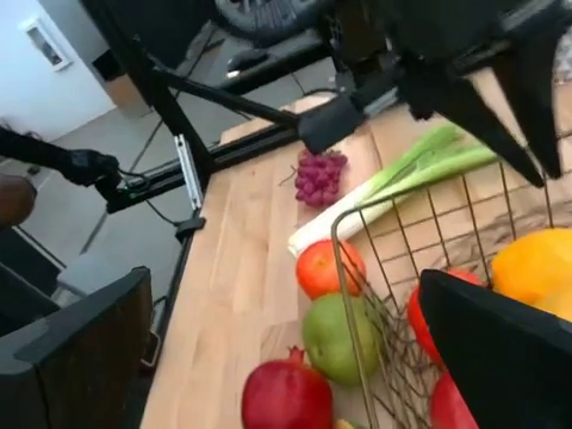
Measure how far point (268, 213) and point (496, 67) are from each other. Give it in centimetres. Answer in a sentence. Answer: The direct distance between point (268, 213) and point (496, 67) works out to 44.1 cm.
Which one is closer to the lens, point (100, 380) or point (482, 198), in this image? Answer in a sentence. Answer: Between point (482, 198) and point (100, 380), the nearer to the camera turns out to be point (100, 380).
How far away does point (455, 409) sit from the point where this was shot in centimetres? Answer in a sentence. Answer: The distance from the camera to point (455, 409) is 24.1 cm.
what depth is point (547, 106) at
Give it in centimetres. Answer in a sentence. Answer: By my estimate, point (547, 106) is 19.8 cm from the camera.
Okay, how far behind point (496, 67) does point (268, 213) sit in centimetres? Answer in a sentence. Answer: From the viewpoint, point (268, 213) is farther than point (496, 67) by approximately 41.3 cm.
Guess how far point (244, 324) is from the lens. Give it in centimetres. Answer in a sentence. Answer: Point (244, 324) sits 46.5 cm from the camera.
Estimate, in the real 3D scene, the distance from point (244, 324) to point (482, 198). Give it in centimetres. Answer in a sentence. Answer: The segment joining point (244, 324) and point (482, 198) has a length of 31.6 cm.
